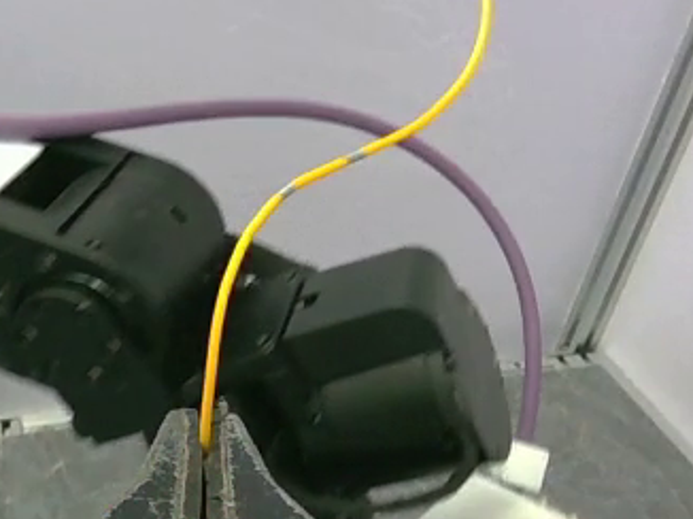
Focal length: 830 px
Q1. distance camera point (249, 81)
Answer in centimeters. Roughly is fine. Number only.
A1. 70

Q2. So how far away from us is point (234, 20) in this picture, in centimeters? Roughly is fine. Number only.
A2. 66

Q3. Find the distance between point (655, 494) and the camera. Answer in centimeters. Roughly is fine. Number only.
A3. 79

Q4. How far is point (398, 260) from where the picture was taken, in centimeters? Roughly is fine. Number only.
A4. 26

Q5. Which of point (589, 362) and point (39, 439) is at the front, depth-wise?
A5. point (39, 439)

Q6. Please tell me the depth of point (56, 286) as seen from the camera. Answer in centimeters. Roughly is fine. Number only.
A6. 23

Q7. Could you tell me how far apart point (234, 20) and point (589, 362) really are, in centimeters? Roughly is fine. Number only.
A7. 55

